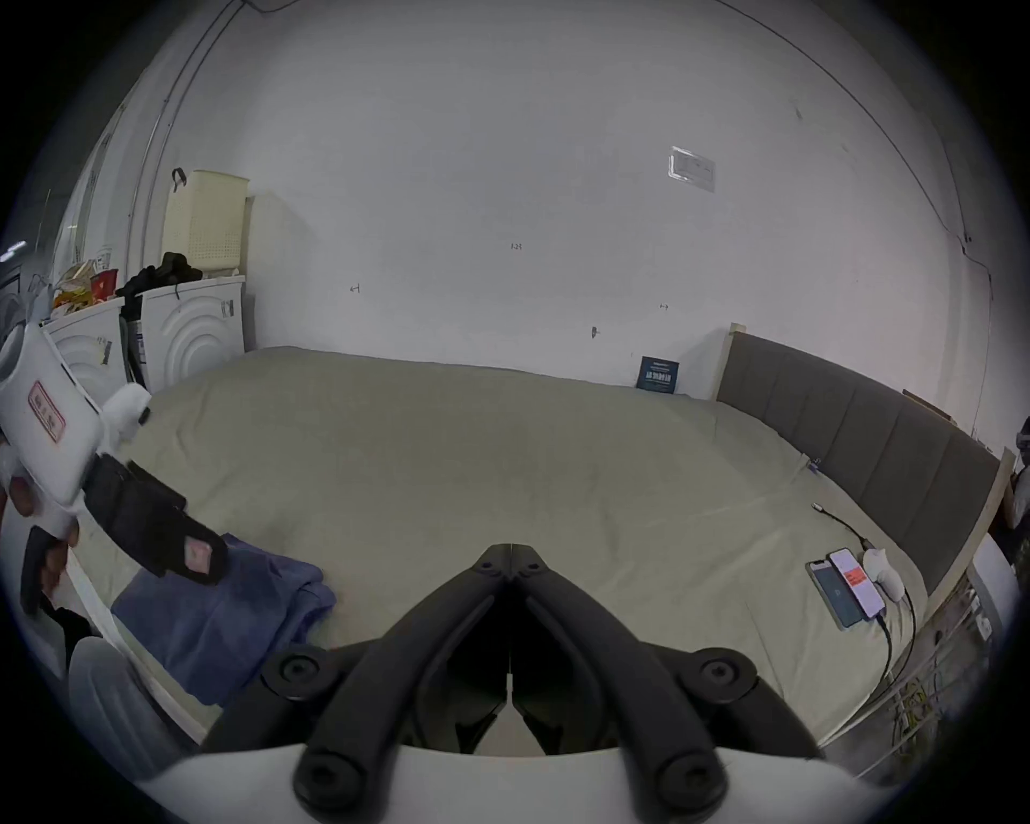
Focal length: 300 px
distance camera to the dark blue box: 117.1 centimeters
